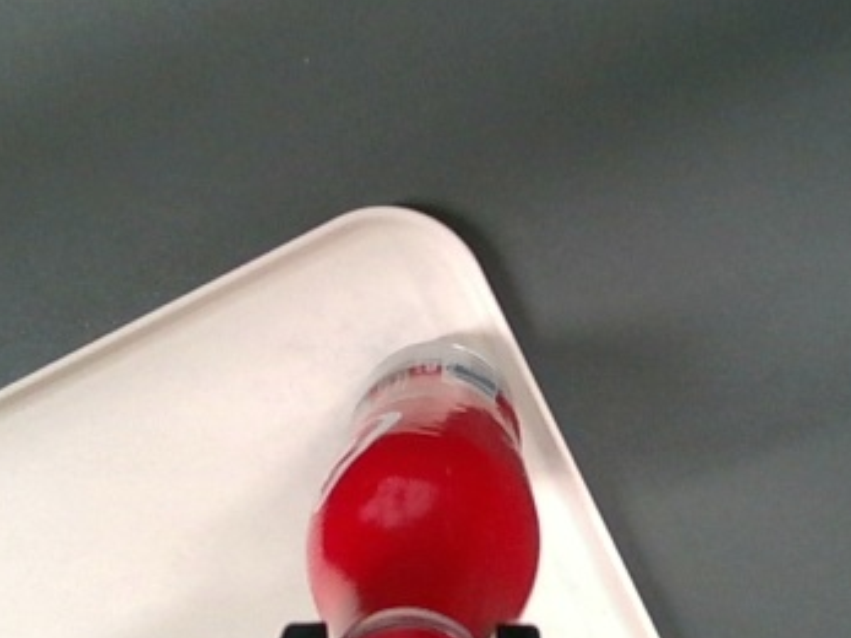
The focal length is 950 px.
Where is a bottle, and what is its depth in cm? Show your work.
Position in the image: (423, 550)
Edges: (312, 592), (528, 592)
Span in pixels = 528 - 312 = 216 px
Physical span ≈ 4.2 cm
Depth = focal length × physical span / span in pixels = 950 × 4.2 / 216 = 18.5 cm
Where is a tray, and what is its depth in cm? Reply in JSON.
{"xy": [62, 572], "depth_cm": 33.1}
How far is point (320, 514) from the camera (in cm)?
19.0
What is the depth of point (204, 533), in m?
0.328
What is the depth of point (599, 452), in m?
0.320
